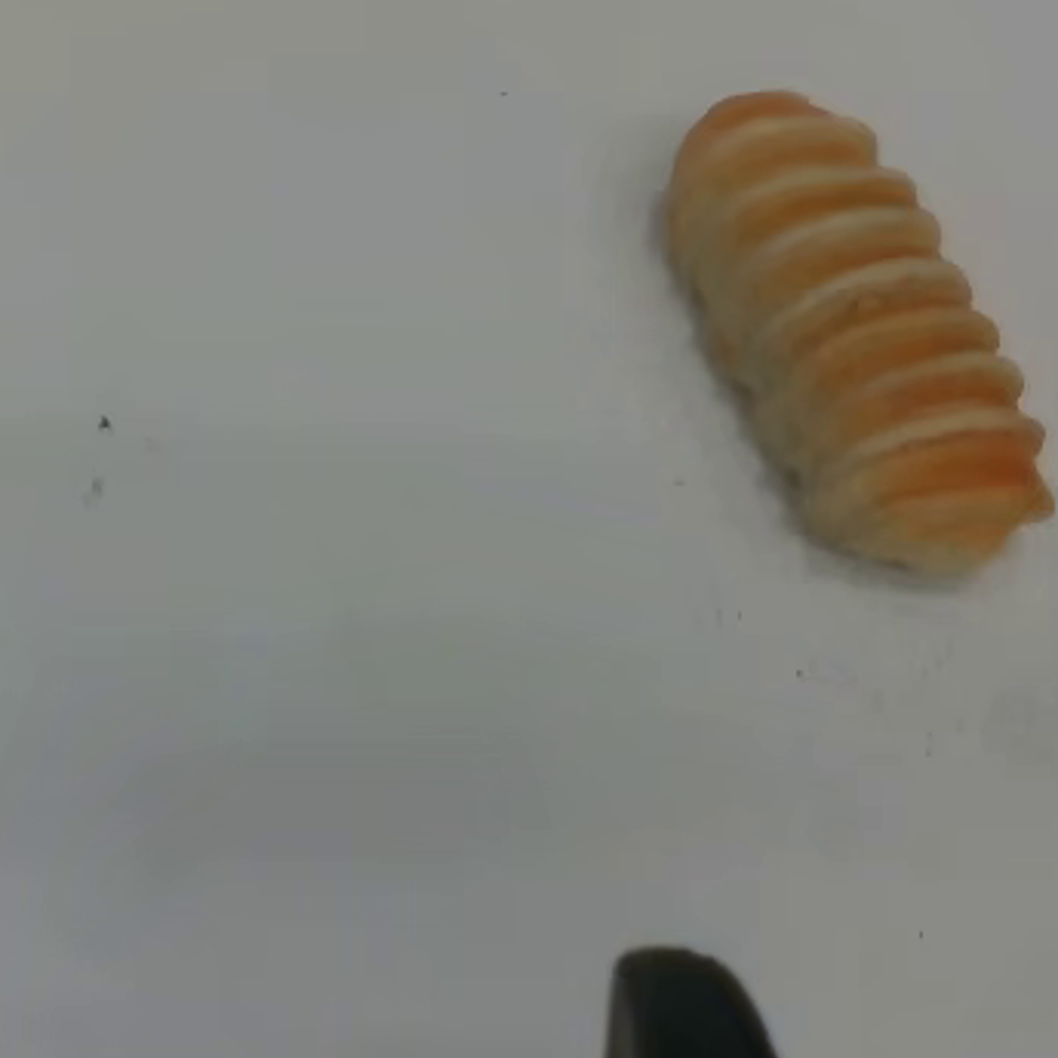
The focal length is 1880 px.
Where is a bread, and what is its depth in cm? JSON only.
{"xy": [859, 355], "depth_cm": 46.9}
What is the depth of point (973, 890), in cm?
45.1
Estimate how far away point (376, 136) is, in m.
0.554
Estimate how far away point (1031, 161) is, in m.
0.554
